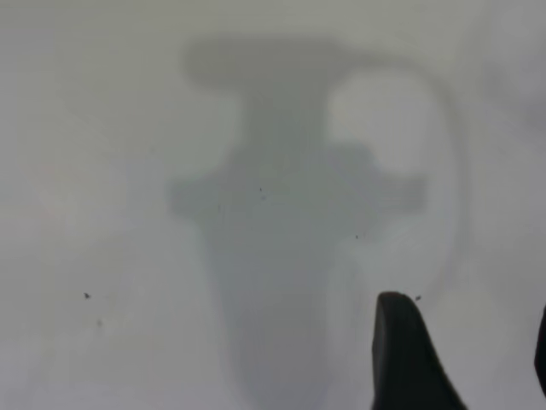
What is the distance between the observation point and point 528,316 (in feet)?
1.133

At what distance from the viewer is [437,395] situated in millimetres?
83

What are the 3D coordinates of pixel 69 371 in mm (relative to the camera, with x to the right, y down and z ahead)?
(-140, 107, 352)

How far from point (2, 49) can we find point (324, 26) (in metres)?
0.187

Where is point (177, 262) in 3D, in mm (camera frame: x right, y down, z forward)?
(-65, 33, 336)

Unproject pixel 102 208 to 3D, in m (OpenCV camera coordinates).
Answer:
(-0.110, -0.002, 0.328)

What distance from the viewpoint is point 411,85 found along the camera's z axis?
1.024 ft

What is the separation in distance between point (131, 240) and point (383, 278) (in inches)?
6.43

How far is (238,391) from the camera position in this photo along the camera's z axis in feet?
1.170

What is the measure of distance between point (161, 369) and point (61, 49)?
0.691 feet

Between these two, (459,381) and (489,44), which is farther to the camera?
(459,381)

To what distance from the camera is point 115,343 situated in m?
0.348

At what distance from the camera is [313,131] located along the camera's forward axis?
0.318 meters

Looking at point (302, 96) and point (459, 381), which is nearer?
point (302, 96)

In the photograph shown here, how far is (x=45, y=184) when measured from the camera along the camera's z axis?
0.324 m

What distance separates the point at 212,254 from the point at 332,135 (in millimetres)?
107

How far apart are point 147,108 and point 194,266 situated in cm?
10.2

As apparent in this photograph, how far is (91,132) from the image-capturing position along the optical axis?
0.318 m

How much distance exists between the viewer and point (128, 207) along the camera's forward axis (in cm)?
32.8

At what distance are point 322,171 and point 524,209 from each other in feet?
0.421

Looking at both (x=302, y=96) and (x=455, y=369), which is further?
(x=455, y=369)
